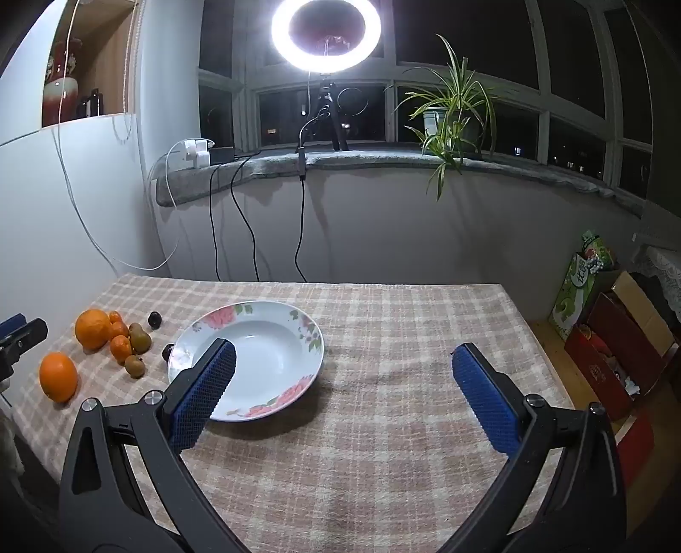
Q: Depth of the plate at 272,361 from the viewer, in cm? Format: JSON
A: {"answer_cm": 28}
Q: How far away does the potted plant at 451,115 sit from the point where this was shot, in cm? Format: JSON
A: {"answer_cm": 40}
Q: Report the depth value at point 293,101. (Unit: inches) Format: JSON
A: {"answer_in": 44}
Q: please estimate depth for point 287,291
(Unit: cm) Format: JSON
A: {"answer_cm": 42}
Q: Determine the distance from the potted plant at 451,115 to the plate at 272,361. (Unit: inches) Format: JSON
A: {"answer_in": 20}
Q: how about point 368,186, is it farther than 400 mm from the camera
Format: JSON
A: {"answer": true}
